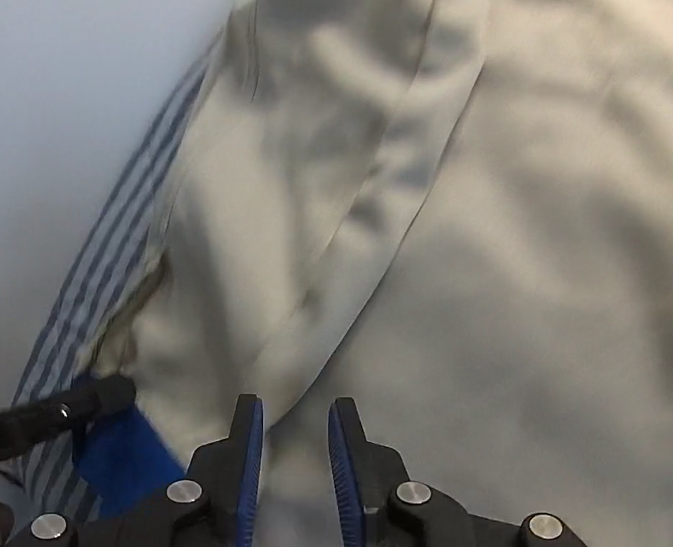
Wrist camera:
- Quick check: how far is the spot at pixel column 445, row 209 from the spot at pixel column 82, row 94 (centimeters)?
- 33.6 cm.
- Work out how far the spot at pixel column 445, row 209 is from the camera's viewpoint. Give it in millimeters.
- 180 mm.
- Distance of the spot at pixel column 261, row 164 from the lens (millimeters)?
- 229 mm.
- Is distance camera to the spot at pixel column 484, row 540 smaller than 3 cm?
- No.
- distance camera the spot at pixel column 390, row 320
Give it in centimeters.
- 17.7 cm.
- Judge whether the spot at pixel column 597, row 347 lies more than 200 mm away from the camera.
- No.
